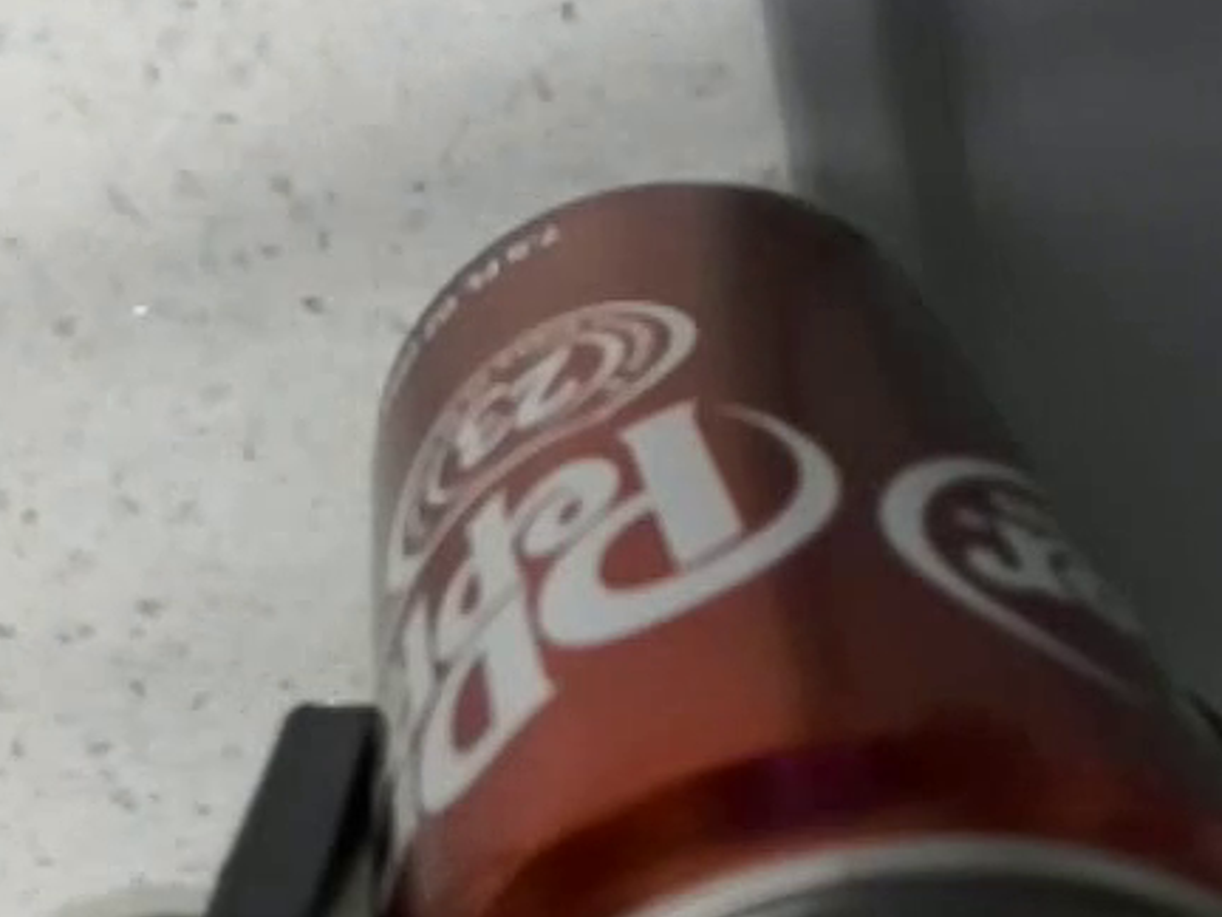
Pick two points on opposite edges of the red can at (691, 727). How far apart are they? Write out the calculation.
True span ≈ 5.5 cm
Endpoints: (388, 727), (1200, 727)
Apparent span = 1200 − 388 = 812 px
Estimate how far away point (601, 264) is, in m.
0.180
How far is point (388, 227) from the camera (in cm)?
23.1
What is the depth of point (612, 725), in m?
0.130
